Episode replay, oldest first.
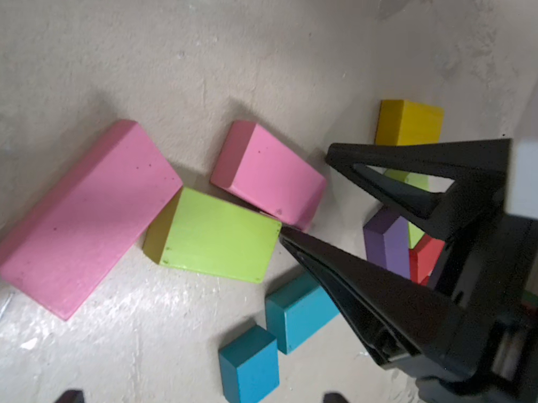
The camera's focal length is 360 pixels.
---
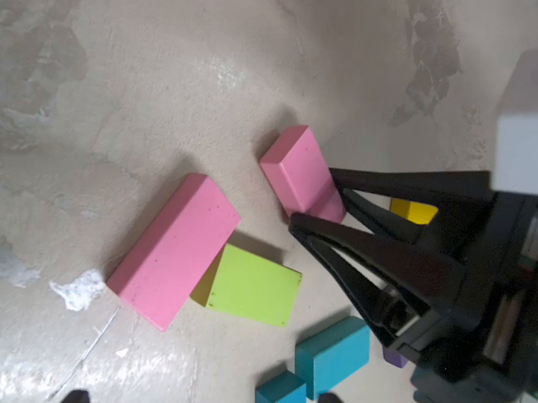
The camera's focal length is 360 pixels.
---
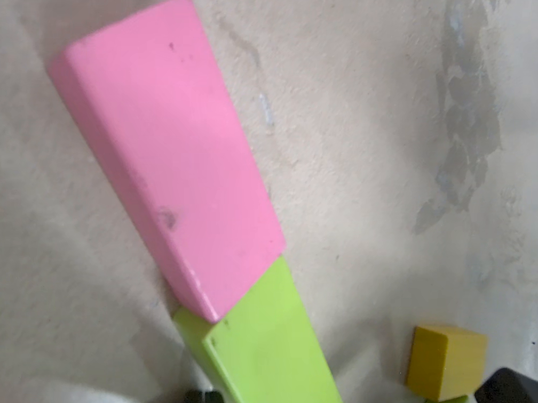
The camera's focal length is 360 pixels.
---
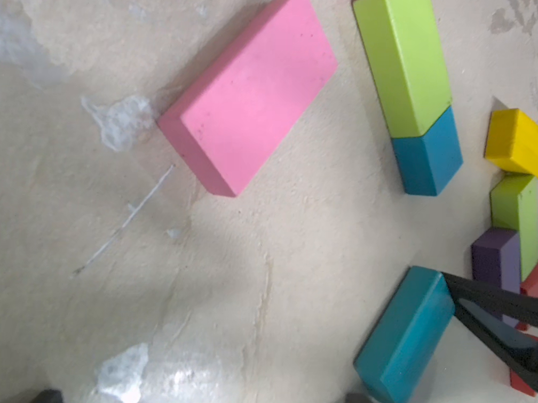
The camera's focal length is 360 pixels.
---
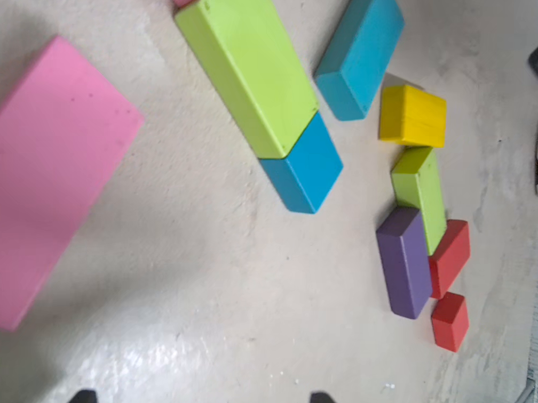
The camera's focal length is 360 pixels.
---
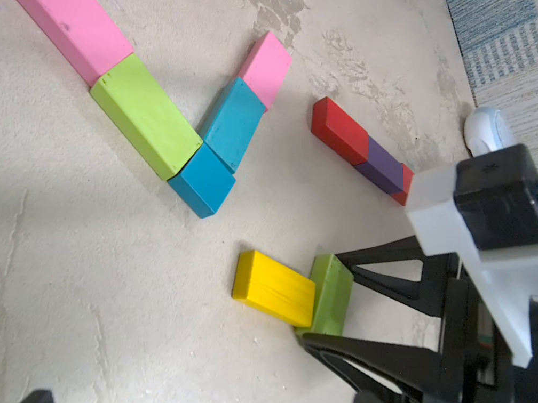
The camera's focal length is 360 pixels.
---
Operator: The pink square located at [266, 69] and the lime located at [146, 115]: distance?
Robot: 4.6 in.
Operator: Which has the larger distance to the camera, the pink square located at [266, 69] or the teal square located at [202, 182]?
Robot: The pink square.
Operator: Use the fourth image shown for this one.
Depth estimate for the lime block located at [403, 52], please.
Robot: 5.9 in.
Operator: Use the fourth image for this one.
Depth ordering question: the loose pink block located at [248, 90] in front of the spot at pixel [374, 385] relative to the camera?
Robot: Yes.
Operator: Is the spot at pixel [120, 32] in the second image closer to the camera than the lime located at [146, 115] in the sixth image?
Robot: Yes.
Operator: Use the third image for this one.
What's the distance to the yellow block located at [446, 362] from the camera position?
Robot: 6.8 in.
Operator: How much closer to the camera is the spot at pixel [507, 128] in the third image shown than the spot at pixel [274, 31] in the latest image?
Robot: 1.8 in.
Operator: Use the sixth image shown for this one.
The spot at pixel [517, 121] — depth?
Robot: 27.1 in.
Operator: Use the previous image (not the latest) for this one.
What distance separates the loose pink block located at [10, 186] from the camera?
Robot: 2.7 in.
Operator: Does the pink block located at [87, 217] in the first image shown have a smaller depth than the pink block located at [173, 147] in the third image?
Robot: No.
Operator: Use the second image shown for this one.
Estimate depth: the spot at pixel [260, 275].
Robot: 6.8 in.
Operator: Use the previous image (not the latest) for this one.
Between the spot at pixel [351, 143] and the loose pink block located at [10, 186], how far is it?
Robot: 6.3 in.
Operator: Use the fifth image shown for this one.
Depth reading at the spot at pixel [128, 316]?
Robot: 4.1 in.
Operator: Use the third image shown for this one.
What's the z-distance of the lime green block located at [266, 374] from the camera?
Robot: 3.4 in.
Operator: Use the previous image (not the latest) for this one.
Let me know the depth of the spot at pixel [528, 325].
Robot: 22.6 in.
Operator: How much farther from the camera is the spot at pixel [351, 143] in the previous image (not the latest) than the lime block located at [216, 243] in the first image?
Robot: 2.0 in.
